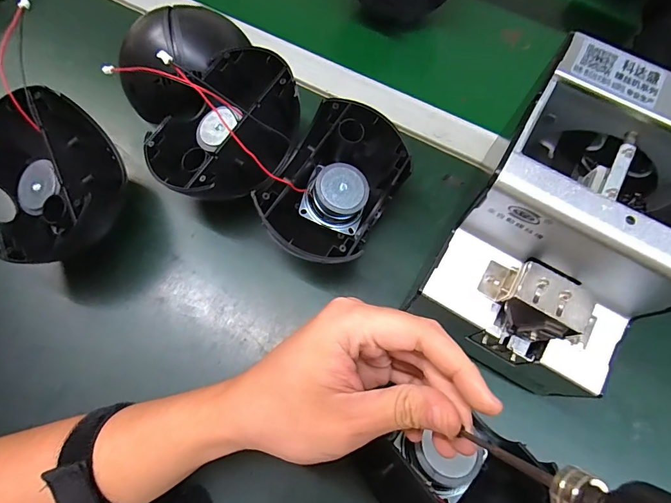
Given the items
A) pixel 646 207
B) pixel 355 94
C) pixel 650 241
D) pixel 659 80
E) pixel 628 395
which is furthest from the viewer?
pixel 355 94

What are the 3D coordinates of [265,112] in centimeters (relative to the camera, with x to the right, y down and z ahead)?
(-5.4, -10.8, 31.0)

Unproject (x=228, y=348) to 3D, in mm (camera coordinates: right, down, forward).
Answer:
(-84, 76, 316)

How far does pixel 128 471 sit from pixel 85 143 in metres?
0.24

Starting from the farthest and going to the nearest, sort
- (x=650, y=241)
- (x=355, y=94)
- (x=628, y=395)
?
(x=355, y=94)
(x=628, y=395)
(x=650, y=241)

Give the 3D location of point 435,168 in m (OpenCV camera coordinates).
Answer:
(0.095, -0.079, 0.378)

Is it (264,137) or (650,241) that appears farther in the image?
(264,137)

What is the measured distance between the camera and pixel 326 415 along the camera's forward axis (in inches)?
7.47

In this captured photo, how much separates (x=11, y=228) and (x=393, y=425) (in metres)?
0.31

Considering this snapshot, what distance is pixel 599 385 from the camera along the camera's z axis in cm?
24.1

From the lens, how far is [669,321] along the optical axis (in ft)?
1.07

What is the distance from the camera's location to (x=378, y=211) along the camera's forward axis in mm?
336

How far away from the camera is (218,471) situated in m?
0.29

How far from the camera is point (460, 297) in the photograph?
25.8 centimetres

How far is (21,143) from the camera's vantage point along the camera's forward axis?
0.31 m

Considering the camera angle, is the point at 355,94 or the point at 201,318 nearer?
the point at 201,318

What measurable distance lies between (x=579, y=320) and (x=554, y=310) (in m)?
0.01

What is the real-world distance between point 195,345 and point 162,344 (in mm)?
26

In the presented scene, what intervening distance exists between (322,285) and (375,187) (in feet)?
0.32

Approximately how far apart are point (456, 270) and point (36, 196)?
313mm

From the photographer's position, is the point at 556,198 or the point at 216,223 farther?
the point at 216,223

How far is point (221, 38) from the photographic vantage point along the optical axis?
0.37 metres

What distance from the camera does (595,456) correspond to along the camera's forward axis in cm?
30.0
